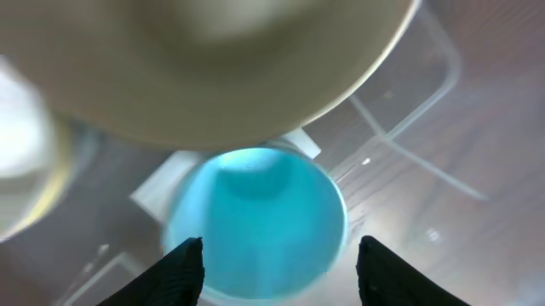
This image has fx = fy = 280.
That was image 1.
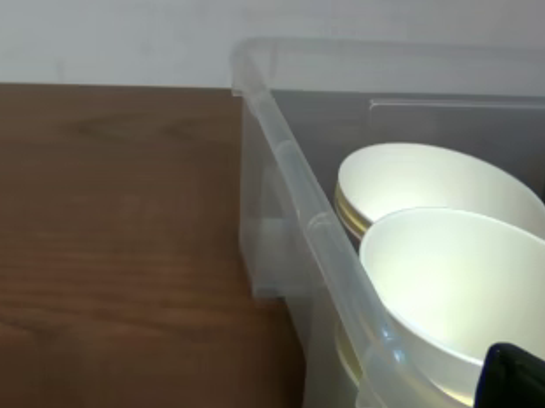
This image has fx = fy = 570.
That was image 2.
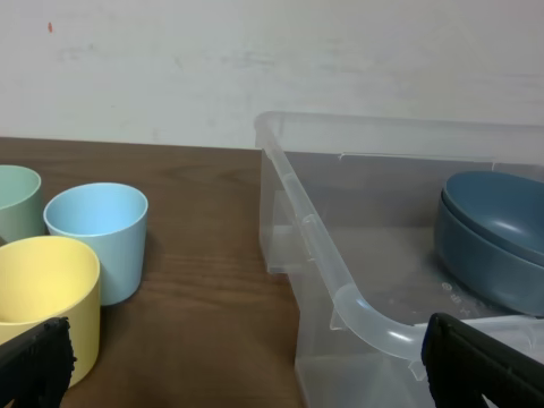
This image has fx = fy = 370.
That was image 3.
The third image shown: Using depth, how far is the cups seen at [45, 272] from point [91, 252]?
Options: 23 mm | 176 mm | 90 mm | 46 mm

46 mm

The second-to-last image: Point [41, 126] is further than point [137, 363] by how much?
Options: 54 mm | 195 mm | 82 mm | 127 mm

195 mm

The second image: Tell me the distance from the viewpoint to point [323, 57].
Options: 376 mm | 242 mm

376 mm

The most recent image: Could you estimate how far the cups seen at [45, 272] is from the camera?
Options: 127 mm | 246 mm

246 mm

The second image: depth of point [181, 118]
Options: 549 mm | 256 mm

549 mm

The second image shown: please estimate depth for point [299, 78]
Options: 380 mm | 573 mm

380 mm

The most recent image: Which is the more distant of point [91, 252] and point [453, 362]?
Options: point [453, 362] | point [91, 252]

point [91, 252]

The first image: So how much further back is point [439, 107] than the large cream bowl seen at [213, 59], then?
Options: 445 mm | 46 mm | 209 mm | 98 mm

46 mm

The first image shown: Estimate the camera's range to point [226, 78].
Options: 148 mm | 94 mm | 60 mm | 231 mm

148 mm

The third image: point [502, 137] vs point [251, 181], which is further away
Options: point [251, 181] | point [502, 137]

point [251, 181]

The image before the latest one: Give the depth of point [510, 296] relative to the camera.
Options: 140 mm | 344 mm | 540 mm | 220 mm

220 mm

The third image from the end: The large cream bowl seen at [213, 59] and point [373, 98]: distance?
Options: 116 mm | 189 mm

116 mm

